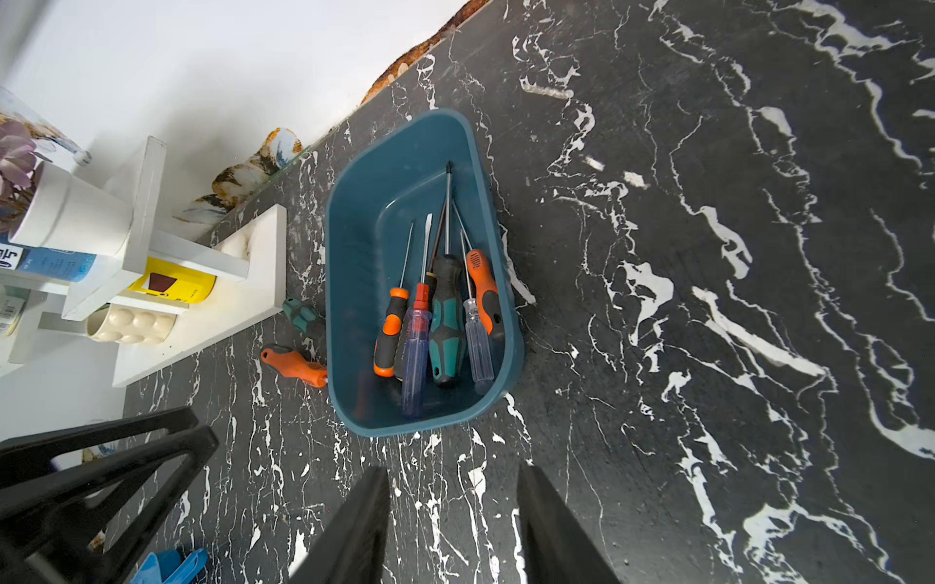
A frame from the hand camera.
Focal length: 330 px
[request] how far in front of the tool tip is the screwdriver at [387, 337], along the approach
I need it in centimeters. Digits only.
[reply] 19.4
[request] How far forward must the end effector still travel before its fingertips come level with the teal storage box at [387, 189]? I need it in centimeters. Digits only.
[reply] 30.2
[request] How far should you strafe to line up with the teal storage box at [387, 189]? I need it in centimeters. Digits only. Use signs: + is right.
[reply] -7.4
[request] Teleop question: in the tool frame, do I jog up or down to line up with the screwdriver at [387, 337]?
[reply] down
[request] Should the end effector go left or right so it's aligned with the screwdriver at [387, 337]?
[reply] left
